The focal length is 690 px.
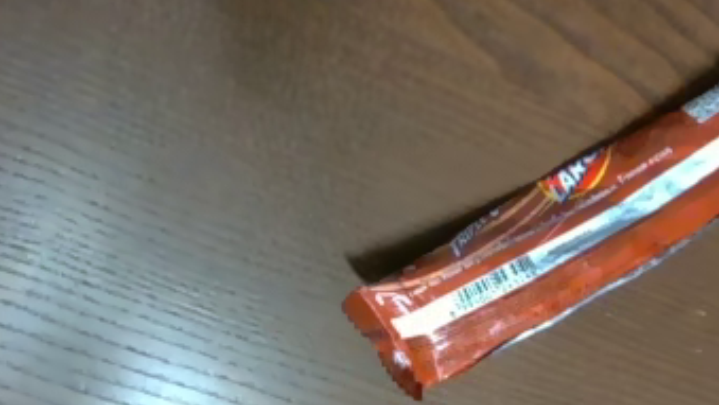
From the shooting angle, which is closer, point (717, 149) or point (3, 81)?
point (3, 81)

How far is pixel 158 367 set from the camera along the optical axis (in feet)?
0.813

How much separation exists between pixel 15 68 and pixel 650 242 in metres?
0.216

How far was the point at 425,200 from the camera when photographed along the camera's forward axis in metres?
0.251

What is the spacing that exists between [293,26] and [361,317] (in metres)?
0.100

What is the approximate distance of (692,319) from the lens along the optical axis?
285 mm

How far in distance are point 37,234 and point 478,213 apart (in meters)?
0.152

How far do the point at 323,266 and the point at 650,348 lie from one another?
14.6 cm

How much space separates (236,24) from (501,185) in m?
0.108

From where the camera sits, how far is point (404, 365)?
0.242 m

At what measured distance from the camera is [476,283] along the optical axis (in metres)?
0.236

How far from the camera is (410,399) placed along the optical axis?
0.885 ft

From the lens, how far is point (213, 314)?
0.809 feet

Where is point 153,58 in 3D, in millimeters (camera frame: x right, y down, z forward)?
(-64, -45, 223)

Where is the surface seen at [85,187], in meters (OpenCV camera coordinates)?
(-0.089, -0.005, 0.229)

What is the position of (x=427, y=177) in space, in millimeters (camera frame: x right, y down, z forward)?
(25, -9, 248)

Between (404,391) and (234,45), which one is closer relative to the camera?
(234,45)

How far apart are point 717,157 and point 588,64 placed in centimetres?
5.7

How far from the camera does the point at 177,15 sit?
22.1 cm

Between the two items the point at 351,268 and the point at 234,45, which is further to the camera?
the point at 351,268

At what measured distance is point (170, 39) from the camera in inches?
8.78
